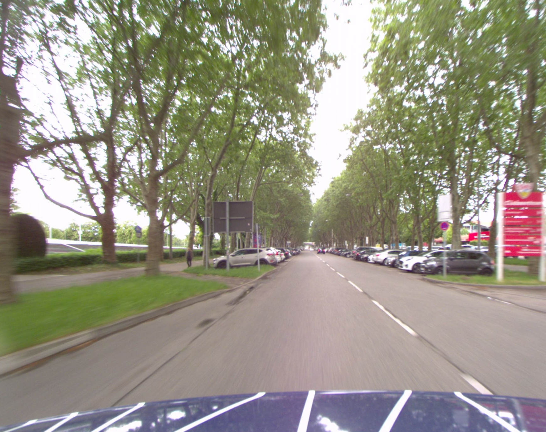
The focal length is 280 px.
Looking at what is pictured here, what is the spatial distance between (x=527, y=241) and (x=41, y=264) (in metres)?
24.7

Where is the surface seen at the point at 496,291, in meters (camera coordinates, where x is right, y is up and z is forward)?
(8.50, -2.80, 9.47)

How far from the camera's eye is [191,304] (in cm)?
801

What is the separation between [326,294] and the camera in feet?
31.3

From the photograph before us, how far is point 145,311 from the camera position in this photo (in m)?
6.83

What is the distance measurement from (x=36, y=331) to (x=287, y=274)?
13.2m

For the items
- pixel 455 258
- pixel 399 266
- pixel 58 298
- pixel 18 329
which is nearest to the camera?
pixel 18 329

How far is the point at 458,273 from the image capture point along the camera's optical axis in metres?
13.5

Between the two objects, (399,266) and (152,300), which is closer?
(152,300)

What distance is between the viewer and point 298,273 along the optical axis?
17.4m

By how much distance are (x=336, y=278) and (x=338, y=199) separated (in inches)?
1601

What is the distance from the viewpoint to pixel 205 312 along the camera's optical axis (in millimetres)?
7623

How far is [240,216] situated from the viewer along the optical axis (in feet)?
58.7

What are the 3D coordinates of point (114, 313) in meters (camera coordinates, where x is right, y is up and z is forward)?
(-3.42, -2.18, 6.64)

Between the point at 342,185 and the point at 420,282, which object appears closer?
the point at 420,282

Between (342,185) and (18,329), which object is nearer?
(18,329)

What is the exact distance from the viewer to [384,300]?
8051 millimetres

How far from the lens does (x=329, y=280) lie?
13.5 meters

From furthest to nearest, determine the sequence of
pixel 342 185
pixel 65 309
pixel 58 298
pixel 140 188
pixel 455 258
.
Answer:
pixel 342 185, pixel 140 188, pixel 455 258, pixel 58 298, pixel 65 309

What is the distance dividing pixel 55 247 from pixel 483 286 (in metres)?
37.4

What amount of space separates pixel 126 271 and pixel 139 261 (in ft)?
23.6

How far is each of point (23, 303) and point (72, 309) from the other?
6.98 feet

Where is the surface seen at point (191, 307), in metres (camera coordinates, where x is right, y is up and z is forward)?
(-2.18, -2.54, 8.00)
